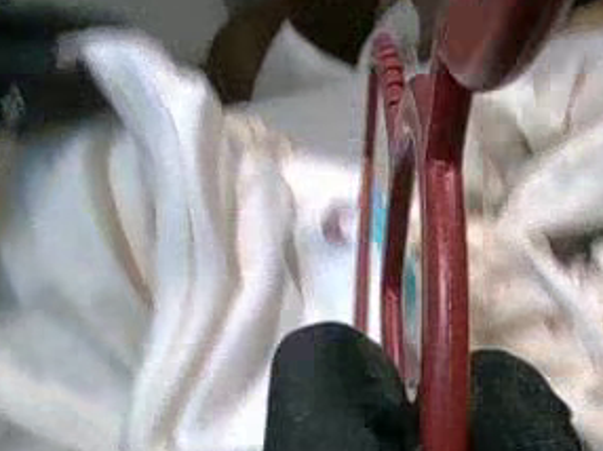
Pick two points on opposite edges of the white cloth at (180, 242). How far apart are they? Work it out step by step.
Physical size ≈ 13.9 cm
Opposite edges: (59, 441), (255, 121)
Size in the image = √((255 − 59)² + (441 − 121)²) = 375 px
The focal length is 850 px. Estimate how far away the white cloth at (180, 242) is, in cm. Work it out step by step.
Distance = focal length × physical size ÷ size in the image = 850 × 13.9 ÷ 375 = 31.5 cm
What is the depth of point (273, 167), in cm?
30.4
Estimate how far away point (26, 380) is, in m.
0.32
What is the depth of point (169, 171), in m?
0.27
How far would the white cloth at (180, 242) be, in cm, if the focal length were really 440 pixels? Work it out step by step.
Distance = focal length × physical size ÷ size in the image = 440 × 13.9 ÷ 375 = 16.3 cm
